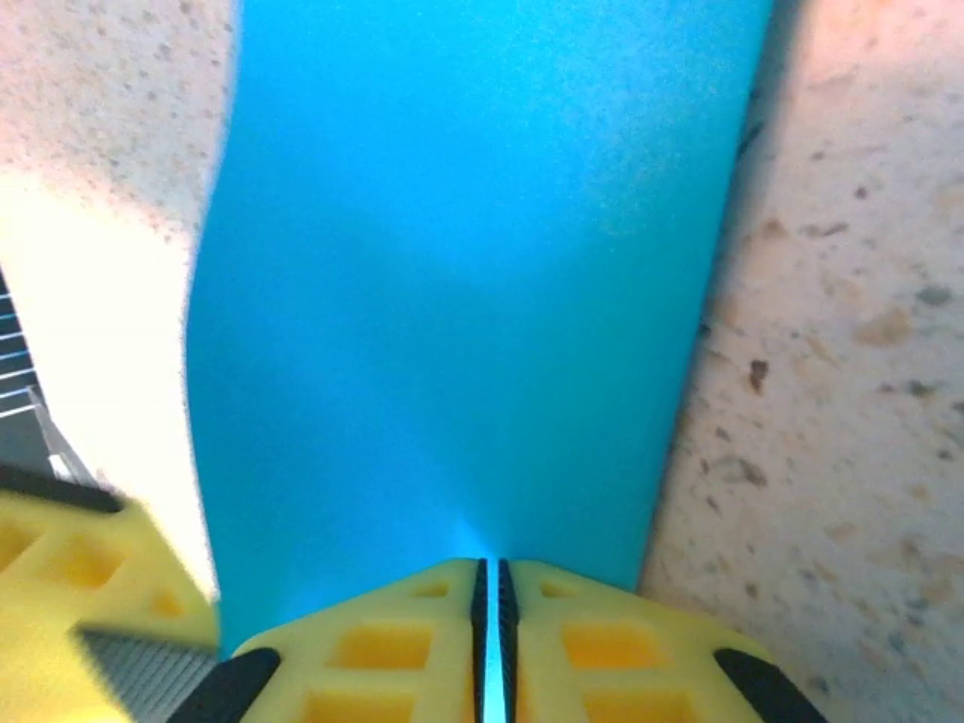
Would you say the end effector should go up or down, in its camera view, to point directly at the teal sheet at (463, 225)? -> Up
